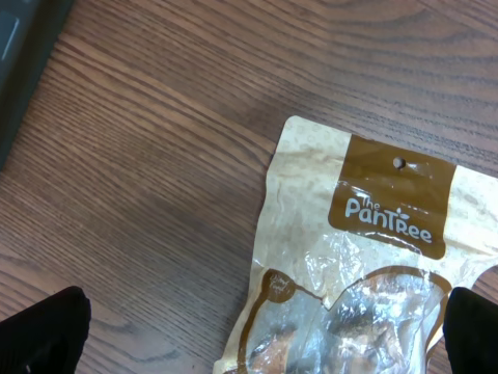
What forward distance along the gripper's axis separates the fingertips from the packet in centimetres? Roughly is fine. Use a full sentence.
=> Along the tool axis, the packet sits beyond the tool tip by 10 cm.
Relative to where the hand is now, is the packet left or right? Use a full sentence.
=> From the hand's current position, the packet is to the right.
